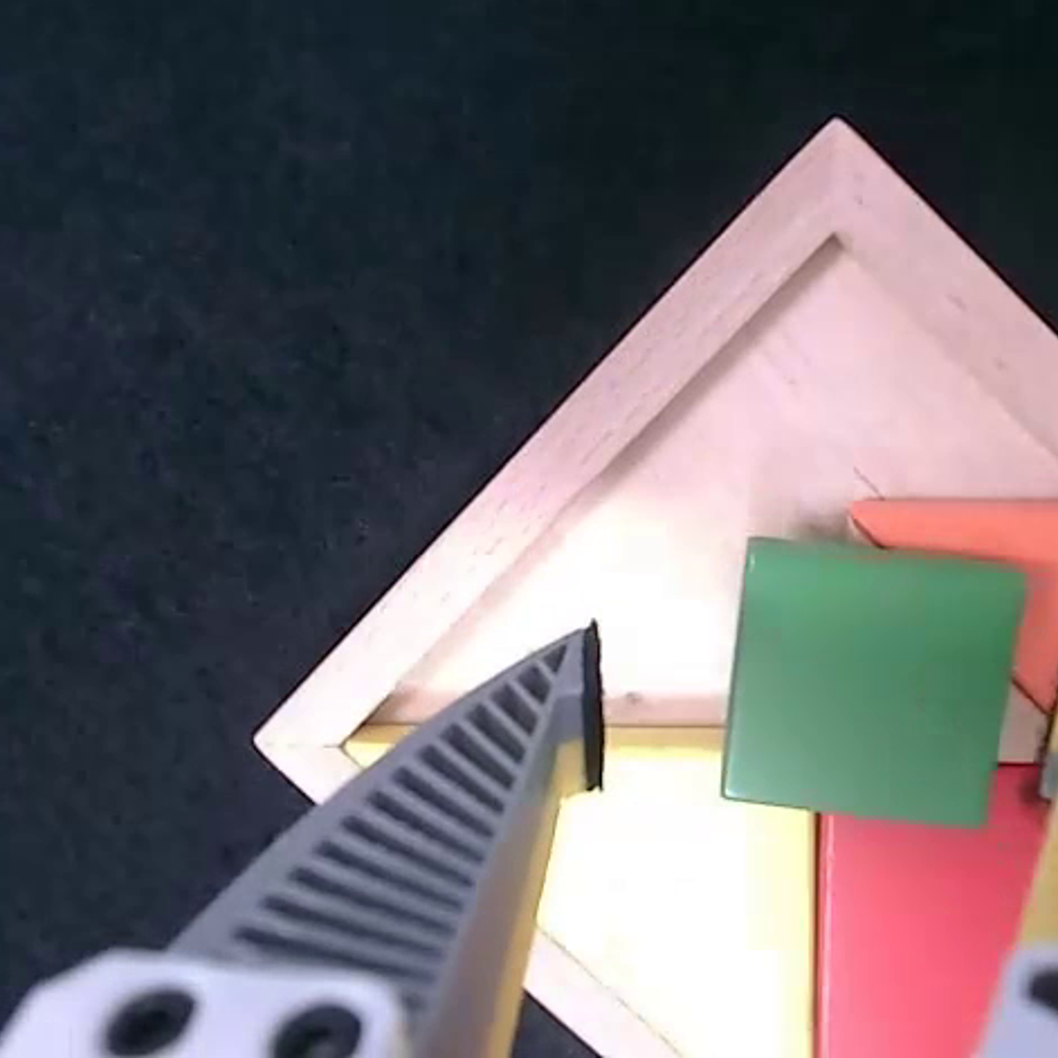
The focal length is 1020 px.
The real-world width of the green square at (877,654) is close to 1.3 inches.
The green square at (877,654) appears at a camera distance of 5.0 inches.
